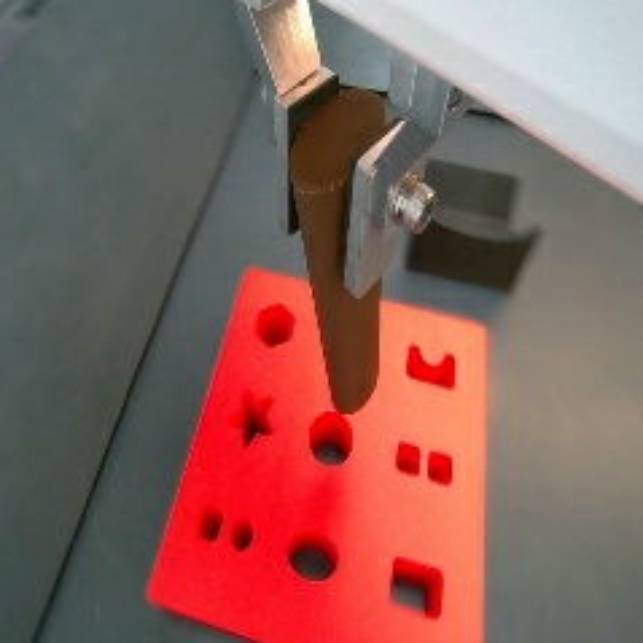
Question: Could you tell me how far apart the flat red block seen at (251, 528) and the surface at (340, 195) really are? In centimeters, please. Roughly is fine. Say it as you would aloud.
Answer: Twenty-five centimetres.

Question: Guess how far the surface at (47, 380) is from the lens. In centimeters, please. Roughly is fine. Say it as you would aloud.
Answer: Thirty-five centimetres.

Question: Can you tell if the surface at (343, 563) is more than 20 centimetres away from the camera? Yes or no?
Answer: Yes.

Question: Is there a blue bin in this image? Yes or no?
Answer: No.

